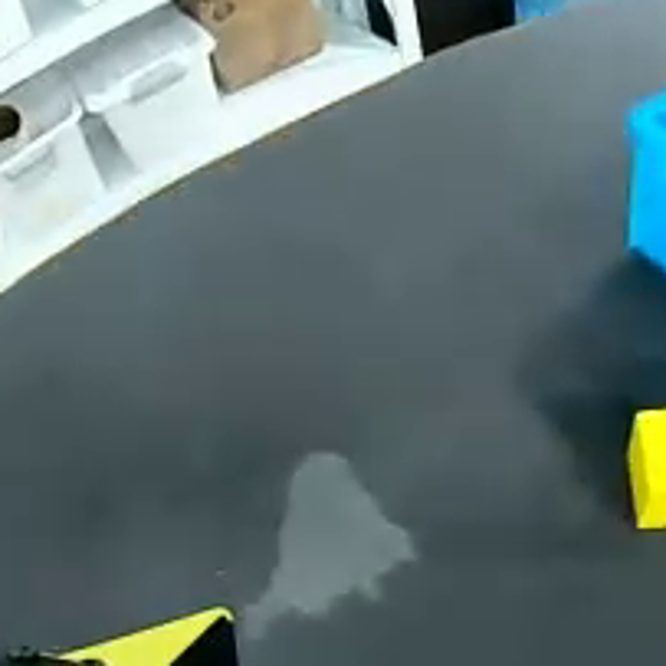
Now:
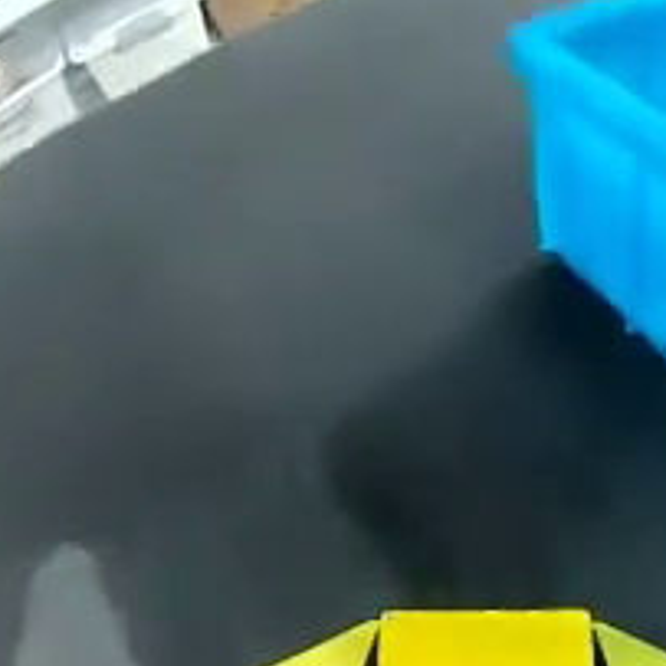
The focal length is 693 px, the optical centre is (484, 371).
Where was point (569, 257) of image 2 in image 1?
[648, 250]
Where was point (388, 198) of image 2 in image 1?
[516, 217]
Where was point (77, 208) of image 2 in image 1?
[256, 225]
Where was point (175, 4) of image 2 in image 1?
[186, 57]
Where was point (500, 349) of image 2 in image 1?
[613, 308]
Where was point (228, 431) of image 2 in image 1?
[440, 367]
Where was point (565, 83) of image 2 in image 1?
[661, 146]
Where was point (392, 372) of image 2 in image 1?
[547, 325]
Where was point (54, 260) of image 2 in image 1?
[248, 264]
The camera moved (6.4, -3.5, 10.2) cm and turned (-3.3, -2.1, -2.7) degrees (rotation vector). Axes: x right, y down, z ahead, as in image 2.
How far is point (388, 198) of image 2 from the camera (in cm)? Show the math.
Same point in image 1: (516, 217)
Lens distortion: small
Corrected for the turn = (516, 217) rotated by (3.3, 2.1, 2.7) degrees = (550, 176)
Parallax in x = 550 − 388 = 162 px
Pixels from centre = 550 − 484 = 66 px
Depth = (focal length × move right − pixels from centre × move ahead) ÷ parallax = (693 × 6.4 − 66 × 10.2) ÷ 162 = (4435.2 − 673.2) ÷ 162 = 3762 ÷ 162 = 23.2 cm
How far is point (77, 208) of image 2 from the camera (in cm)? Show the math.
Same point in image 1: (256, 225)
Lens distortion: too large to triangulate
Depth ≈ 24.3 cm
